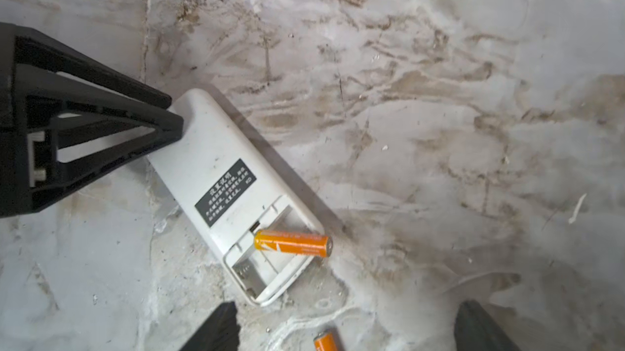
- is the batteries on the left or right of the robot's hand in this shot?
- left
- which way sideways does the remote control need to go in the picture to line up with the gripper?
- right
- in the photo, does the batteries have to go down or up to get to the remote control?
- up
